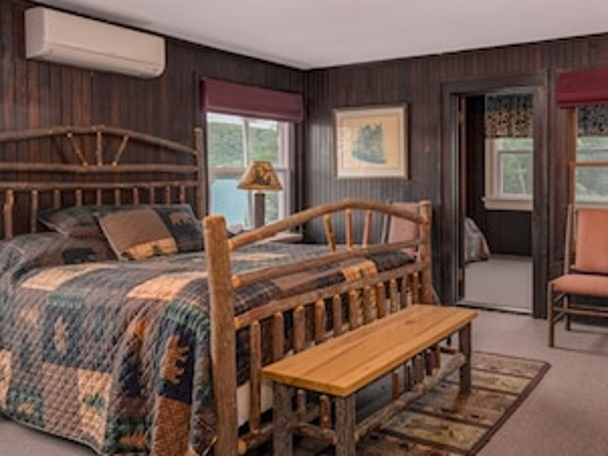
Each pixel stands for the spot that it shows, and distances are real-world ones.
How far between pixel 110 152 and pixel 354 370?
294cm

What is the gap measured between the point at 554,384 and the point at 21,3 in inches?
163

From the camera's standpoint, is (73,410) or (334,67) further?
(334,67)

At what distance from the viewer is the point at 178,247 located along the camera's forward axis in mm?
4000

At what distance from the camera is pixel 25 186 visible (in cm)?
396

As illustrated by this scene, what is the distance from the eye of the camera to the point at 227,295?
2.22 meters

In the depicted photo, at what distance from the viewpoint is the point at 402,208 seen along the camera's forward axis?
11.2 ft

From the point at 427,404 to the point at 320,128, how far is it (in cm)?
355

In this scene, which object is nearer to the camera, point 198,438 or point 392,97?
point 198,438

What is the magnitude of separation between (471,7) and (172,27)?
231 cm

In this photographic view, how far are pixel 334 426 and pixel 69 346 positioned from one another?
50.4 inches

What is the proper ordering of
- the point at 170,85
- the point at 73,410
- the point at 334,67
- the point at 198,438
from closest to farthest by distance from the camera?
the point at 198,438 → the point at 73,410 → the point at 170,85 → the point at 334,67

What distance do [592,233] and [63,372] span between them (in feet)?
11.4

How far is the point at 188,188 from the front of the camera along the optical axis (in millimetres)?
4906

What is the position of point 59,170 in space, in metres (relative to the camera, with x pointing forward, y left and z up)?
(4.12, 1.55, 0.41)

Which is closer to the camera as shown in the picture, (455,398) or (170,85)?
(455,398)

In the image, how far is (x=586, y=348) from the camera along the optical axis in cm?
372

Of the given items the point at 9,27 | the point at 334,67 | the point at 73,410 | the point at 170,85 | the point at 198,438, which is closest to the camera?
the point at 198,438

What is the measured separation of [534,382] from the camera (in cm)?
317

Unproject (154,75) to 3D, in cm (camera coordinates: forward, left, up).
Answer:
(453, 109, 119)

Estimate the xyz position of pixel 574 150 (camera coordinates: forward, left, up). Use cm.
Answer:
(423, -227, 65)

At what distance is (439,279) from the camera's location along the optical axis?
512 cm

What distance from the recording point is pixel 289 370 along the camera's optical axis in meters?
2.30
